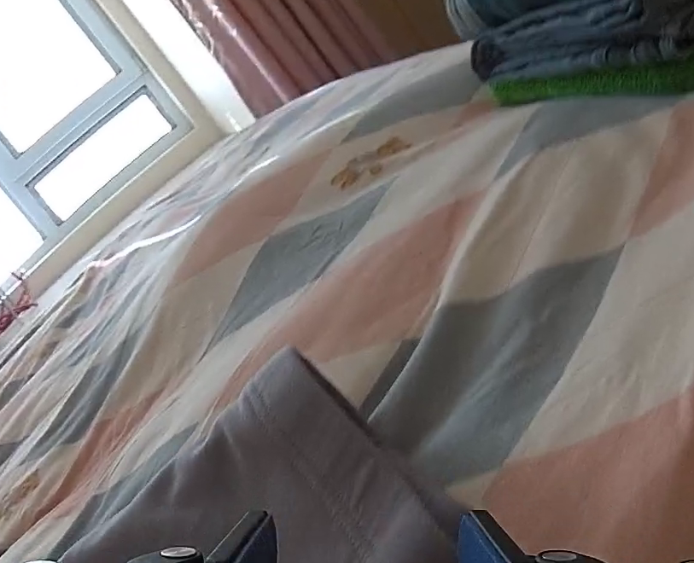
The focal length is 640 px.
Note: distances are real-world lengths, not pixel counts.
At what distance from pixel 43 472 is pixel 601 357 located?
0.538m

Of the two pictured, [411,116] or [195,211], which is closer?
[411,116]

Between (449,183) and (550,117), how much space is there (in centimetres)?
9.4

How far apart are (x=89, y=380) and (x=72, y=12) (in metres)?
2.556

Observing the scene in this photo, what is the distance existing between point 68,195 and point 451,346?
9.298 feet

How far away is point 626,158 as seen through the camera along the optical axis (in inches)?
14.00

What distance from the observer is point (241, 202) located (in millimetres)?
686

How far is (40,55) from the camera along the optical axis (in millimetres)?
2581

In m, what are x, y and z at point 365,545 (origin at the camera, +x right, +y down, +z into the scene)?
(0.006, 0.088, 0.199)

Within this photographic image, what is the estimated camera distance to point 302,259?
53.5 cm

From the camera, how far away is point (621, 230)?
0.310m

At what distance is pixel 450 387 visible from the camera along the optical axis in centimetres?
29.0

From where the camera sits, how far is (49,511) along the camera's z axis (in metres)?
0.503

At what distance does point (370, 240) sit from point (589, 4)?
0.246m

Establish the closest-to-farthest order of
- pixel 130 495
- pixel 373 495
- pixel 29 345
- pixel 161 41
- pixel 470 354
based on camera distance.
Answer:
1. pixel 373 495
2. pixel 470 354
3. pixel 130 495
4. pixel 29 345
5. pixel 161 41

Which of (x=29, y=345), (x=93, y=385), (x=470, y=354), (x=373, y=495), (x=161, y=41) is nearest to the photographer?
(x=373, y=495)

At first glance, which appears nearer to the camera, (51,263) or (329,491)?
(329,491)

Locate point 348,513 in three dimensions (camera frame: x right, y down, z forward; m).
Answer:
(0.000, 0.081, 0.211)

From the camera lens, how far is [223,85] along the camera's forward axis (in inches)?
94.57

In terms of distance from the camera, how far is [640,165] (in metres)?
0.343

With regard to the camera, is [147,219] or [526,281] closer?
[526,281]

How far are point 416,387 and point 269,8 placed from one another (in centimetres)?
197.2

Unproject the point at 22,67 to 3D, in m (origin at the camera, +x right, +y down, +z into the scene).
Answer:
(-1.482, -1.040, 2.559)
